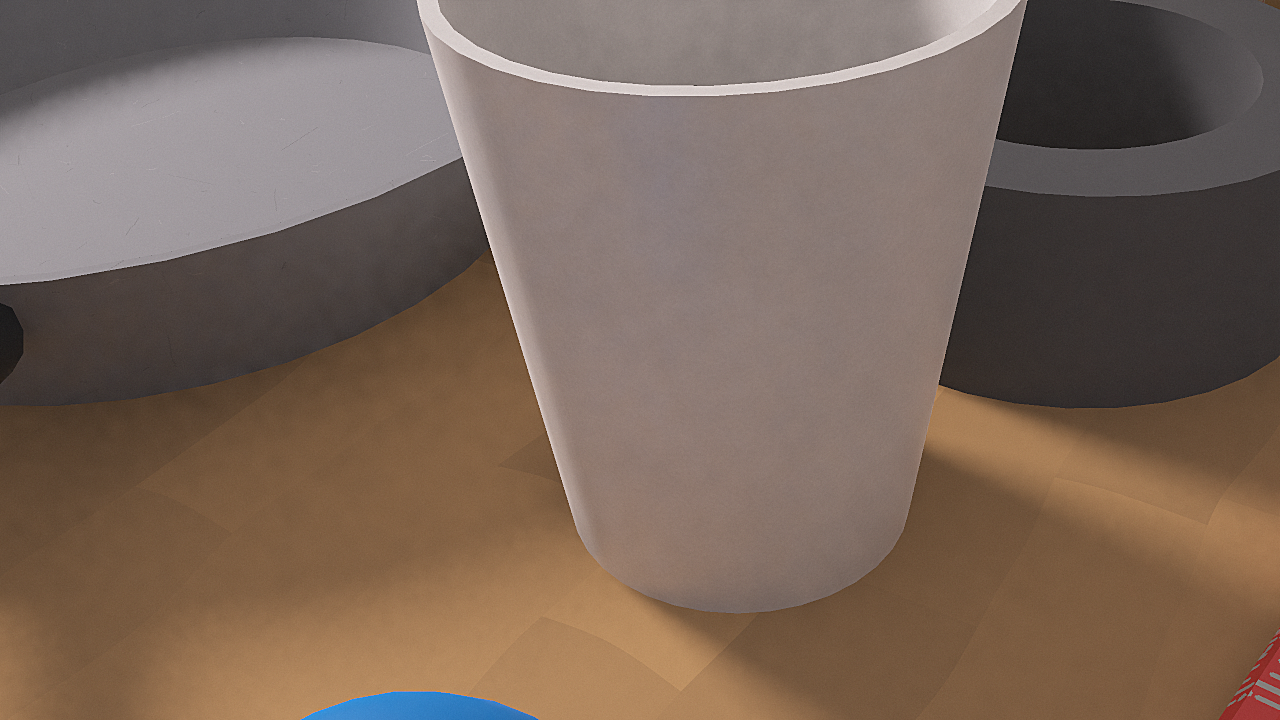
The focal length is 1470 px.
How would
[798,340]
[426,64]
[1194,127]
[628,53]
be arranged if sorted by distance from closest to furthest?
[798,340] → [628,53] → [1194,127] → [426,64]

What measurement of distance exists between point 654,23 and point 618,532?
0.09 m

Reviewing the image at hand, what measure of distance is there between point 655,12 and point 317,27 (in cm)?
23.2

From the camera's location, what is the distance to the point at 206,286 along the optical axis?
0.940 feet

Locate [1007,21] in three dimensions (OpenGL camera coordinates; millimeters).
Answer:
(49, 45, -197)

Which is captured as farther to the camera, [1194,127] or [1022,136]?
[1022,136]

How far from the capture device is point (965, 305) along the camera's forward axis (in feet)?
0.94

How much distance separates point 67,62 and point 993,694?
35.4cm

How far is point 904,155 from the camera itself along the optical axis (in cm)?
19.5

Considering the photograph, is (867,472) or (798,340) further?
(867,472)

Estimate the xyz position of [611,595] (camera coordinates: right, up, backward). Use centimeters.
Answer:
(-0.5, -4.1, -25.8)

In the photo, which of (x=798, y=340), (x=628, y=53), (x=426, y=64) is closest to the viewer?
(x=798, y=340)

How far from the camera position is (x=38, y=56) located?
45.2 centimetres

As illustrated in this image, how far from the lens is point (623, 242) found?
20.1 centimetres

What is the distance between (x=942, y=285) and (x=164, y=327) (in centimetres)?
15.9

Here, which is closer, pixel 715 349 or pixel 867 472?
pixel 715 349

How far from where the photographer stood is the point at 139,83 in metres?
0.45

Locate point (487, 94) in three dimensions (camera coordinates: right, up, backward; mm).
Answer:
(-21, 36, -198)

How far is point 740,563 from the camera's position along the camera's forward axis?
243 millimetres

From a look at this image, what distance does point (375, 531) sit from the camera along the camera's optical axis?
0.905 feet

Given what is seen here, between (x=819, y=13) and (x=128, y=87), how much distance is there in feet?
0.86

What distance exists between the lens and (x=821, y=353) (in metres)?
0.21

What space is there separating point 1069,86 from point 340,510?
19.9 cm
